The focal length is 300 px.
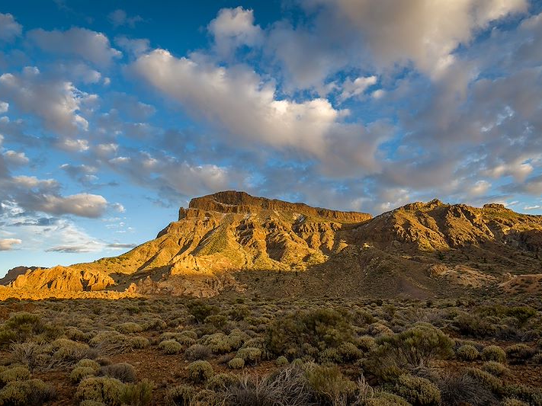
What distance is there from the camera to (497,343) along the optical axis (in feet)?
43.0

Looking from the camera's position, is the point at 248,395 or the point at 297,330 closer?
the point at 248,395

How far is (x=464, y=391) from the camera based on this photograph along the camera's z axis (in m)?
7.04

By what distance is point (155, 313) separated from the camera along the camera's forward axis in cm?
2467

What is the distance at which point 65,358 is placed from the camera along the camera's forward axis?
9.93 meters

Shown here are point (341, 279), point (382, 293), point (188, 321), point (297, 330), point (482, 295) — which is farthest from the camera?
point (341, 279)

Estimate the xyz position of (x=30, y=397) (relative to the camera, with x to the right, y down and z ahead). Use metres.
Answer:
(-5.45, 4.42, 6.64)

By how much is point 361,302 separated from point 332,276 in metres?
36.3

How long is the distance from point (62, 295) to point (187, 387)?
145ft

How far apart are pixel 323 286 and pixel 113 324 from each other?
5321 cm

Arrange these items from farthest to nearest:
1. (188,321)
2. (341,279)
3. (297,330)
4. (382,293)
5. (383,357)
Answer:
(341,279), (382,293), (188,321), (297,330), (383,357)

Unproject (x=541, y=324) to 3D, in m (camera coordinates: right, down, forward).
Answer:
(12.94, 5.89, 15.02)

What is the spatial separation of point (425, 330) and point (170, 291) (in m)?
51.8

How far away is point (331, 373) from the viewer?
21.5ft

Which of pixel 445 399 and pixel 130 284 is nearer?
pixel 445 399

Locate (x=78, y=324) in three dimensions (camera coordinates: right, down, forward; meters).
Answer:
(-11.16, 7.10, 17.08)

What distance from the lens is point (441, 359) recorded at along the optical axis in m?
10.2

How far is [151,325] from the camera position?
18011mm

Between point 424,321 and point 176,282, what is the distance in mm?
49700

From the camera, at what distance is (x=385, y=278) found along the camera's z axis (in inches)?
2463

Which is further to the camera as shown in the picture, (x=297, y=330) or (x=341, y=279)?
(x=341, y=279)

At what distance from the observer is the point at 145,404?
6.53 m

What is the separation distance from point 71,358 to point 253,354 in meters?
6.16
